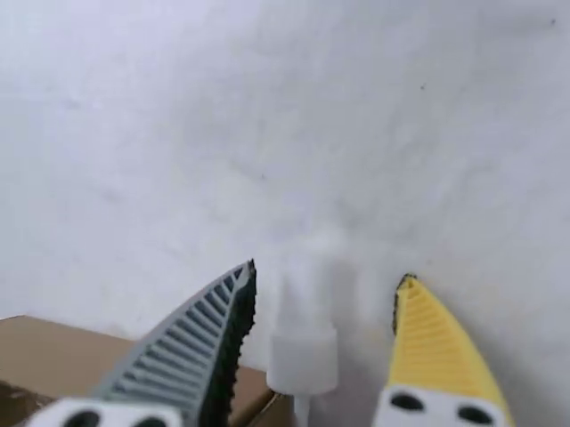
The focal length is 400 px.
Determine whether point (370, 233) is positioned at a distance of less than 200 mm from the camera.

yep

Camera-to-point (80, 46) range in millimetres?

199 mm

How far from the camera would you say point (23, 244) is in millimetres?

215 mm

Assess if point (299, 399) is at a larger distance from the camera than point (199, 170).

nope

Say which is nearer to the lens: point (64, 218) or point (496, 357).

point (496, 357)

